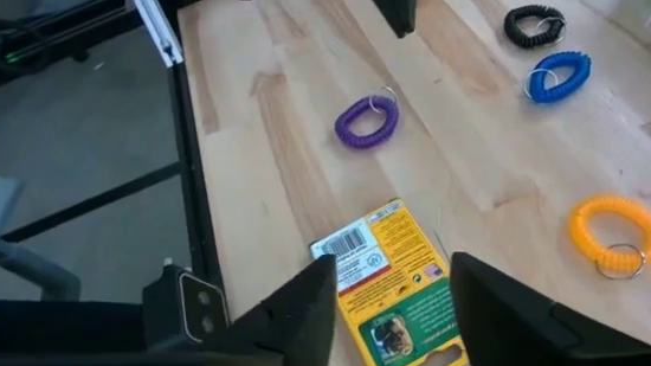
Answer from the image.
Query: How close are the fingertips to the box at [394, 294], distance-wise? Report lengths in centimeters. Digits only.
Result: 13.4
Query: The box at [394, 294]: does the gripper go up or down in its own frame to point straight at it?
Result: down
